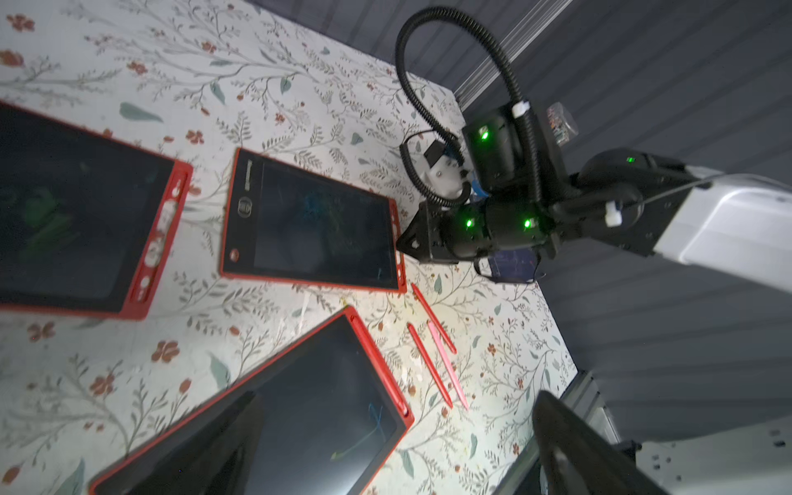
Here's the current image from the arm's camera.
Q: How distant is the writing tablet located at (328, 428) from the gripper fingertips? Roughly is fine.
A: About 21 centimeters
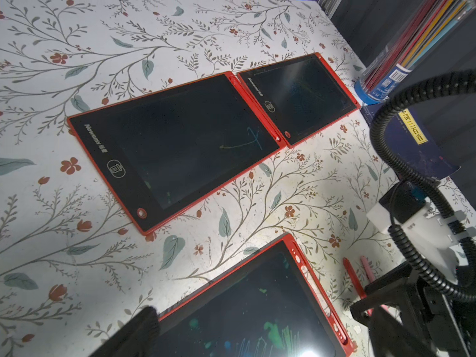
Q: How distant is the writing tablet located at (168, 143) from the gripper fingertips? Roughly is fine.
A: About 22 centimeters
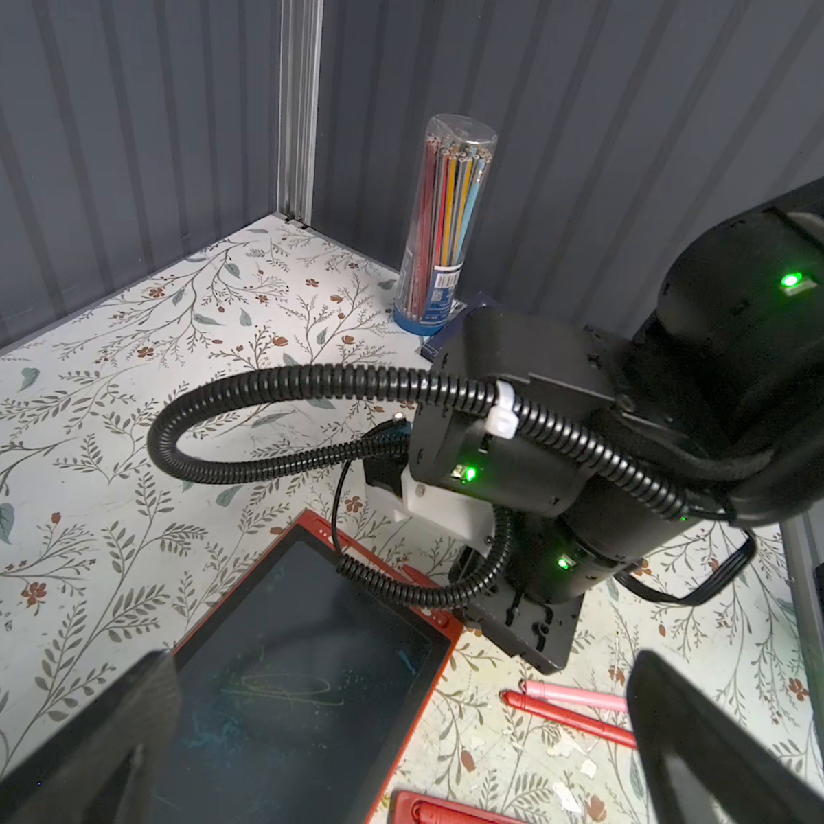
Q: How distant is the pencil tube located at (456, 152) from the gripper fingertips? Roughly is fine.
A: About 43 centimeters
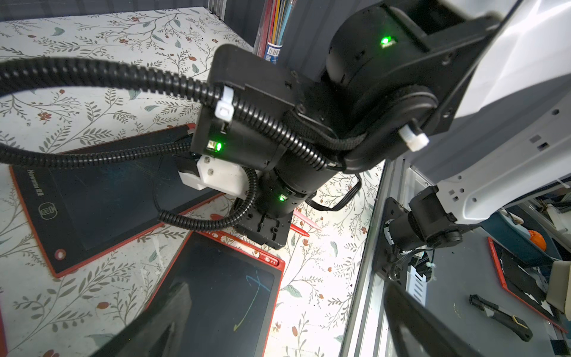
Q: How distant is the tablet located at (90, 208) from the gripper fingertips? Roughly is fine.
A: About 28 centimeters
